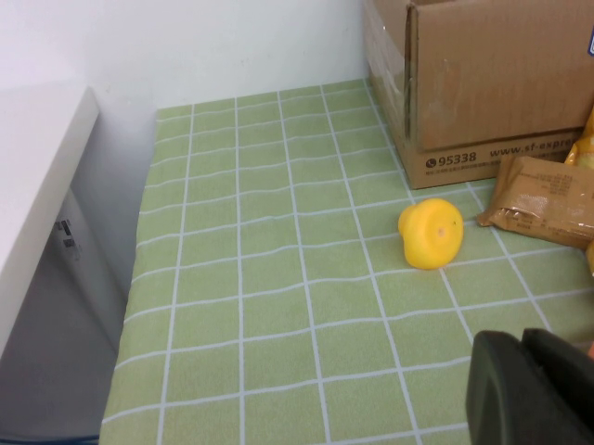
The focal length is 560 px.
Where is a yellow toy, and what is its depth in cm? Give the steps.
Pixel: (432, 233)
Edge pixels: (425, 200), (439, 267)
Size in the image = sqrt((439 - 425)**2 + (267 - 200)**2) = 68 px
Actual size ~ 4.6 cm
Distance from the camera = focal length * actual size / size in the image = 560 * 4.6 / 68 = 37.9 cm
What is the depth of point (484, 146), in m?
0.440
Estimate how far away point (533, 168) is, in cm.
40.2
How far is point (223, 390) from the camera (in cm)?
31.8
